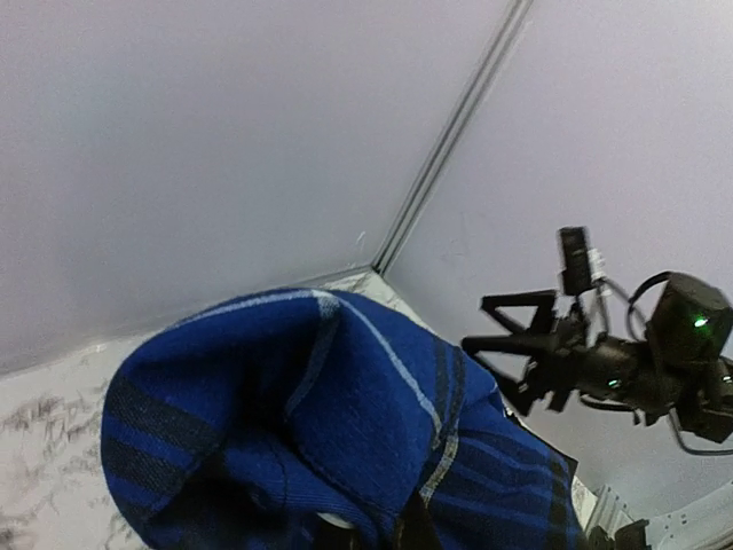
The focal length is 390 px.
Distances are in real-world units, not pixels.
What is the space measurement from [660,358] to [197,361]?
1.085 ft

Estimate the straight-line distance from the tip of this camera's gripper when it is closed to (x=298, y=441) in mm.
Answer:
30

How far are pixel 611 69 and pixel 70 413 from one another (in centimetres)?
96.0

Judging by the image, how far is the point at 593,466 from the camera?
657 mm

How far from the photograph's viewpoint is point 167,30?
0.291m

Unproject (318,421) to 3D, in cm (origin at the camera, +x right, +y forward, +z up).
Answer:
(-1.1, 7.6, -2.9)

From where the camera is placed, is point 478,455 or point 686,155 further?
point 686,155

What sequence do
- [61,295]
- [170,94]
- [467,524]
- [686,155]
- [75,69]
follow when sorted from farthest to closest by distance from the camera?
[686,155]
[61,295]
[170,94]
[75,69]
[467,524]

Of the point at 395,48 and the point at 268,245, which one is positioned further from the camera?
the point at 268,245

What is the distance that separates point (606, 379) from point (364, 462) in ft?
0.952

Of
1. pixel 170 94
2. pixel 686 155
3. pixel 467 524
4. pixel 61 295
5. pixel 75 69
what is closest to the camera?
pixel 467 524

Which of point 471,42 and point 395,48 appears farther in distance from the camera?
point 471,42

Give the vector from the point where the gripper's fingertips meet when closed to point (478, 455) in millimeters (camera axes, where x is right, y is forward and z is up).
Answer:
(30, 12, 1)

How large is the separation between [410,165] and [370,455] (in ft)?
2.378

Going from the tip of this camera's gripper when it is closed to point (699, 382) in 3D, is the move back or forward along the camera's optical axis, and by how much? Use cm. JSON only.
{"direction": "forward", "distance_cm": 13.9}

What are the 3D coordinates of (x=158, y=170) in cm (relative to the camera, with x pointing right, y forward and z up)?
(-25.5, 39.7, 13.3)

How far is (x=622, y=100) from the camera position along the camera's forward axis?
0.503m

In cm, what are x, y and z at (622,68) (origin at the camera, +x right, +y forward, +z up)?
(41.7, 48.6, 35.9)

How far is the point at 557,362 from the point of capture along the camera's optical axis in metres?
0.273

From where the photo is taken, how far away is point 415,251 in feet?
2.850

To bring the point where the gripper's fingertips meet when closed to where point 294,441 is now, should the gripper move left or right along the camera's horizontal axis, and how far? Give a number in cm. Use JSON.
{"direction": "left", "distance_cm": 1.8}

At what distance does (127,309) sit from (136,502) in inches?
21.02

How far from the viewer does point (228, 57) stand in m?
0.359

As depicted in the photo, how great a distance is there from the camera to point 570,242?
0.904 ft

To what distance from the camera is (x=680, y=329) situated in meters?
0.235

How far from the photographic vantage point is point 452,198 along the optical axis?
0.775 m

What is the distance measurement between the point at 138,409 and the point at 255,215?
1.735 feet
